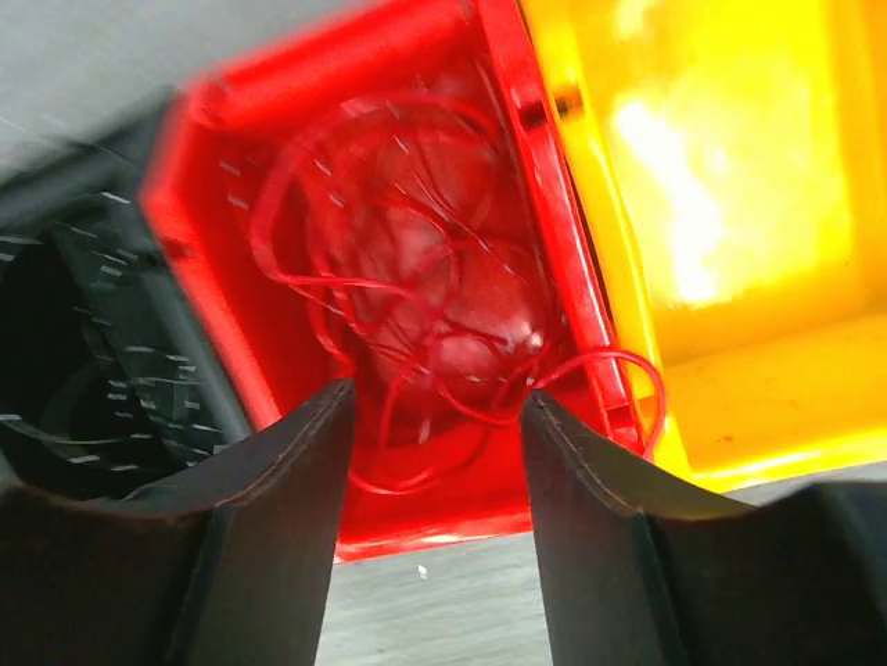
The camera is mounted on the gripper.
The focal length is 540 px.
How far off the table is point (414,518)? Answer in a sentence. Relative to the table, the height of point (414,518) is 7 cm.
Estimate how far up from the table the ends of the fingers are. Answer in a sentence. The fingertips are 9 cm off the table.
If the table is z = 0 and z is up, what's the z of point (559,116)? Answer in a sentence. Measured up from the table, point (559,116) is at 7 cm.
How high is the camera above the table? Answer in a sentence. The camera is 22 cm above the table.
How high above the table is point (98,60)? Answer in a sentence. Point (98,60) is 0 cm above the table.
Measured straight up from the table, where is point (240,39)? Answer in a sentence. Relative to the table, the height of point (240,39) is 0 cm.
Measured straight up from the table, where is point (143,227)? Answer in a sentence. Measured up from the table, point (143,227) is at 8 cm.
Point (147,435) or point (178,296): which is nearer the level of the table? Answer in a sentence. Of point (147,435) and point (178,296), point (147,435) is lower.
